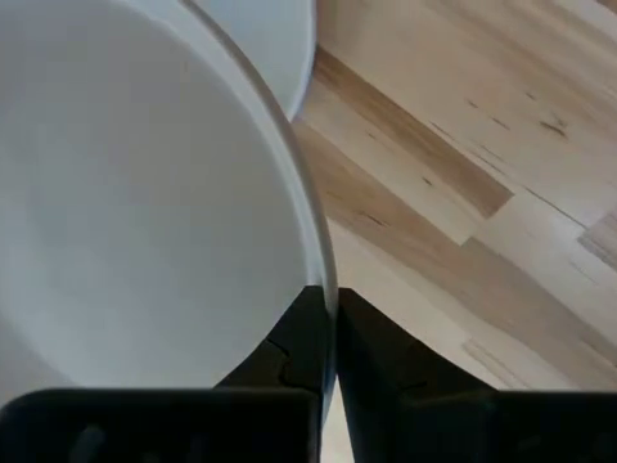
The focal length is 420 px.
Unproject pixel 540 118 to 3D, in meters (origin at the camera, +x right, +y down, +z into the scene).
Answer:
(0.119, -0.058, 0.217)

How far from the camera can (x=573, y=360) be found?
25.4cm

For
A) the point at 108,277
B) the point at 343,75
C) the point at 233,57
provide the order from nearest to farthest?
the point at 233,57 < the point at 108,277 < the point at 343,75

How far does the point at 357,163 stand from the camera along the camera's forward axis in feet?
0.882

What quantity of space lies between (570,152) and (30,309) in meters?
0.257

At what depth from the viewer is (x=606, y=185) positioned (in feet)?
0.708

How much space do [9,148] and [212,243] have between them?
79 mm

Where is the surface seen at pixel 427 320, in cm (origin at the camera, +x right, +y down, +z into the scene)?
(8.1, 6.1, 28.8)

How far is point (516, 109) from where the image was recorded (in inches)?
8.68

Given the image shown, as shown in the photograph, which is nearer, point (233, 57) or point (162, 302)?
point (233, 57)

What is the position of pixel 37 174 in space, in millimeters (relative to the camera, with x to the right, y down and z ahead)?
(-90, -19, 134)

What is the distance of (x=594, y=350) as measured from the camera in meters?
0.247

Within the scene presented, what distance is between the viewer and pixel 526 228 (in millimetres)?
239

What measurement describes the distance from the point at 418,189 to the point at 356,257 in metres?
0.066

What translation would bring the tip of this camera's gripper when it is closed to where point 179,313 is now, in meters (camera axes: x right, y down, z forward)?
(-0.048, 0.006, 0.021)

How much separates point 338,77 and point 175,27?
0.165m

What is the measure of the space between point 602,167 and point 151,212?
21.7cm

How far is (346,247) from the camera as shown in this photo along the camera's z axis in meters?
0.295

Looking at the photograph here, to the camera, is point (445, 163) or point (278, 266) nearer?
point (278, 266)

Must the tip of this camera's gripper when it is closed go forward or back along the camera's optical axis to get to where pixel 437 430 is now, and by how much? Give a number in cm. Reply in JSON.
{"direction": "back", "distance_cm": 6.1}

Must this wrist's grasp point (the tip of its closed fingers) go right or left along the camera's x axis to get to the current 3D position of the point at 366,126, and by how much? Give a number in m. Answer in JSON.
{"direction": "right", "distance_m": 0.029}

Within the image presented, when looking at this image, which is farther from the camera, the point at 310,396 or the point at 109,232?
the point at 109,232

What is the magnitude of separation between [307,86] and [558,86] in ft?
0.452

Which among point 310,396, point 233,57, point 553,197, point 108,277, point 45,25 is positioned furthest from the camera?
point 553,197

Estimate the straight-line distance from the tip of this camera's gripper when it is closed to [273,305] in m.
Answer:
0.018

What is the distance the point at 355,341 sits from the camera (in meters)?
0.080

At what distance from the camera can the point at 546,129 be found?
0.715 feet
